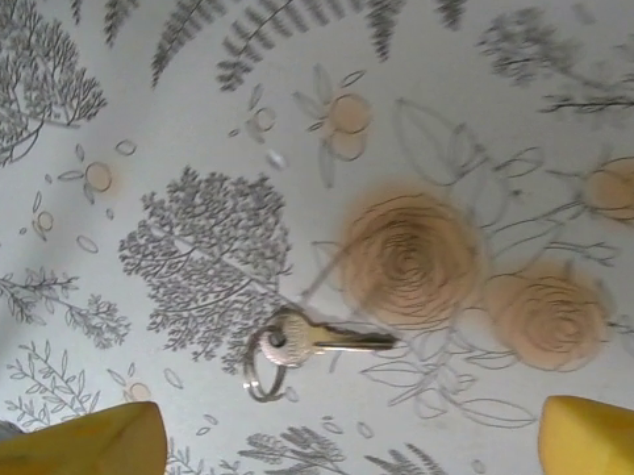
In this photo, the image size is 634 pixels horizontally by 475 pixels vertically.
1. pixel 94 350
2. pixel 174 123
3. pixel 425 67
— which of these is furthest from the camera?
pixel 94 350

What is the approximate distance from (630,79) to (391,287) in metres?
0.080

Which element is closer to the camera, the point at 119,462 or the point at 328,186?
the point at 119,462

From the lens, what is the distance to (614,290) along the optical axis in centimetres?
12.9

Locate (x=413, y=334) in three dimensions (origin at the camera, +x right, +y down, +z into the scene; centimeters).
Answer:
(2.8, 2.8, 14.6)

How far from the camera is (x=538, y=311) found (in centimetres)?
13.5

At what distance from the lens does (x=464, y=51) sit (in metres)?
0.128

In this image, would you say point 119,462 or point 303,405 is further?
point 303,405

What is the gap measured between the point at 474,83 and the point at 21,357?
17.4cm

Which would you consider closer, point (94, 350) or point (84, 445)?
point (84, 445)

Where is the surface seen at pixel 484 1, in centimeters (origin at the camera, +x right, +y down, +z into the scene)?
(4.2, -5.9, 12.4)

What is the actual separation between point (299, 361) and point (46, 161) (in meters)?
0.102

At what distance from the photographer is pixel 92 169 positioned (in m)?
0.163

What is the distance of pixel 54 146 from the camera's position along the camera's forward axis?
0.165m

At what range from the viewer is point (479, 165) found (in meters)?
0.132

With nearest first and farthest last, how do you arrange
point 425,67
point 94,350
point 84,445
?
point 84,445 < point 425,67 < point 94,350

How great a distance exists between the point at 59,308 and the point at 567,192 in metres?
0.162

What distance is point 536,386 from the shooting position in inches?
5.48

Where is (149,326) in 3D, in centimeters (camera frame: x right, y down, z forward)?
(-5.4, 2.9, 16.9)

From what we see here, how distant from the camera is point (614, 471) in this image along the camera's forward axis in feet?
0.222

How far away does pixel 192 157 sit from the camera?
15.3cm

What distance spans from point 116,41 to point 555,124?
0.412 feet

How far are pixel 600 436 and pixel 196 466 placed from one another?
0.455 feet
